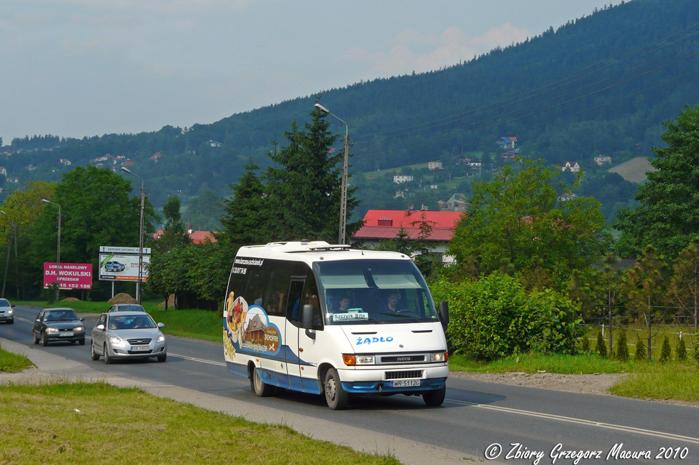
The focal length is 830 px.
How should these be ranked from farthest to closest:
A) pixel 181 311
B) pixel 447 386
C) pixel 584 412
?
pixel 181 311, pixel 447 386, pixel 584 412

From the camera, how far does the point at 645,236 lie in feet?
191

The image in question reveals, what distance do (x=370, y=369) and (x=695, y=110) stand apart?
5291 centimetres

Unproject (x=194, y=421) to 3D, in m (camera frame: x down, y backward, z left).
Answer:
(2.56, -11.23, 2.09)

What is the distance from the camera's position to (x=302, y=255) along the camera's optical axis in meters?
14.8

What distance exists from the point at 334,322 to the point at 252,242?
3711 centimetres

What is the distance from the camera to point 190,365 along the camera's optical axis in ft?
81.6

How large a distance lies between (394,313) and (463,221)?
61.3m

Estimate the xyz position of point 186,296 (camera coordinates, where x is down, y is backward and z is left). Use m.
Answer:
(5.24, -68.25, 13.43)

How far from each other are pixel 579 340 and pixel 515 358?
78.3 inches

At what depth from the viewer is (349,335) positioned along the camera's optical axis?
1311cm

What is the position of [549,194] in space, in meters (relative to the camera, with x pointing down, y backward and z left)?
(-2.72, -59.75, -14.41)

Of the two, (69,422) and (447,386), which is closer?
(69,422)

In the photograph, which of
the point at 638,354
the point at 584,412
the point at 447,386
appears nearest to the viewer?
the point at 584,412

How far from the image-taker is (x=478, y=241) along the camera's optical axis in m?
58.3

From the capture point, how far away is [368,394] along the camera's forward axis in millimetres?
13875

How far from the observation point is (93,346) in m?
27.3

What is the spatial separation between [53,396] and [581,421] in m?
8.70

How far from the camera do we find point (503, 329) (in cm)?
2227

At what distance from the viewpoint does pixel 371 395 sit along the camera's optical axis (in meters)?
15.1

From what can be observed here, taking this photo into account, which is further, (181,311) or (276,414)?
(181,311)

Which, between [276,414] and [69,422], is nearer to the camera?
[69,422]

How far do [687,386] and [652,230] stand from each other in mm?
45747
